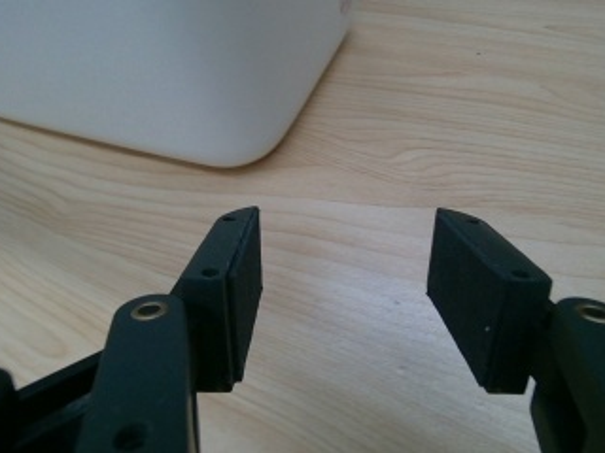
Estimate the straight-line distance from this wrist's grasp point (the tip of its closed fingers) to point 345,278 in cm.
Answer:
6.9

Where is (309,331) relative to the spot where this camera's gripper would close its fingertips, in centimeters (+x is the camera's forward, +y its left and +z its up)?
(5.5, 0.9, -3.6)

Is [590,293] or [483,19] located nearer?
[590,293]

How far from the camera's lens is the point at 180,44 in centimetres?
15.1

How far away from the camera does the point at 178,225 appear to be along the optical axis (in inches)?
8.15

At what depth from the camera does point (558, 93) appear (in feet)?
0.735

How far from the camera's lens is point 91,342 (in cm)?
17.8

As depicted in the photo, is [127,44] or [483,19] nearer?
[127,44]

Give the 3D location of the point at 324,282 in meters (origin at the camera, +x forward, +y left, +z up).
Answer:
(0.179, -0.010, -0.024)

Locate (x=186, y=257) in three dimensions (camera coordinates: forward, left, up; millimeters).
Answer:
(196, 55, -15)

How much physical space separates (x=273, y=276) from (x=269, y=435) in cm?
6.4

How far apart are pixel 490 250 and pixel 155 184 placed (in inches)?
7.38

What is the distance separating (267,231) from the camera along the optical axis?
198 millimetres

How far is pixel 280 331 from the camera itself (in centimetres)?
16.9

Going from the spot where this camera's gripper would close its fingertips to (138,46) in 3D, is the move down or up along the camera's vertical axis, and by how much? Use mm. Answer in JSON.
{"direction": "up", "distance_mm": 74}

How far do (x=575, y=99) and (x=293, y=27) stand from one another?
15.9 cm

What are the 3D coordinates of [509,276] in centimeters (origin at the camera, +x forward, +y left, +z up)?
(7.2, -3.7, -0.9)

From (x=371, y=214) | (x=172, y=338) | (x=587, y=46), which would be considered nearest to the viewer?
(x=172, y=338)

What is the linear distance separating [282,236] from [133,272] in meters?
0.072

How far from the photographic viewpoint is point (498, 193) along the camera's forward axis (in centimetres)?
19.2

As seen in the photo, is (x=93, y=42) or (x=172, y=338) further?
(x=93, y=42)

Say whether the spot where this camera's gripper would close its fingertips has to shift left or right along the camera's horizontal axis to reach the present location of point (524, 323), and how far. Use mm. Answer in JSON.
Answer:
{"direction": "right", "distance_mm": 28}

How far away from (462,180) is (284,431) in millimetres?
139

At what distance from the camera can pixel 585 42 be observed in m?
0.246

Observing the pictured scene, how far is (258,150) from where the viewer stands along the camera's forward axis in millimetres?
204

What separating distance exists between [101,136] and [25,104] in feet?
0.155

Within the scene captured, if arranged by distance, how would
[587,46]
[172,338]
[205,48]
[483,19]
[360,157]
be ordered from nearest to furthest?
1. [172,338]
2. [205,48]
3. [360,157]
4. [587,46]
5. [483,19]
